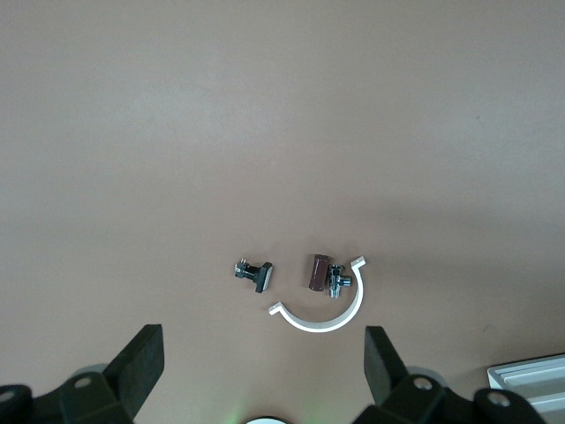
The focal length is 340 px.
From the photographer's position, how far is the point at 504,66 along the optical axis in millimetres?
554

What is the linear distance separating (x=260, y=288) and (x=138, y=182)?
0.966ft

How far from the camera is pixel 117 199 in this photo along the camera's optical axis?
62.8 cm

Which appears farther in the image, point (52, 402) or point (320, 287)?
point (320, 287)

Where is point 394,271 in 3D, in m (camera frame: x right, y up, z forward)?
(0.199, -0.102, 0.624)

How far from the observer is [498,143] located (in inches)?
22.65

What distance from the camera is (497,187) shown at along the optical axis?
0.588 m

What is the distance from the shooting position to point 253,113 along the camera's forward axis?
0.588m

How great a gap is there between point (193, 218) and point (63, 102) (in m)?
0.308

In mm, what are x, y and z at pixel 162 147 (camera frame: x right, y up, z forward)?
(-218, 122, 607)

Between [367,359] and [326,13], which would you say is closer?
[367,359]

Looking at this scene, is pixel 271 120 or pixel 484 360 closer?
pixel 271 120

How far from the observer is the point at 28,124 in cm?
61.2

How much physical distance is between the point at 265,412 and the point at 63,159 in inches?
24.59

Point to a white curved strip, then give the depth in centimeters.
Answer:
(322, 327), 63.3 centimeters

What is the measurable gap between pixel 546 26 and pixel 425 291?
475mm

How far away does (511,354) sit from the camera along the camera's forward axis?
2.100 ft

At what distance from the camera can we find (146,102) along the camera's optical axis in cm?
59.4
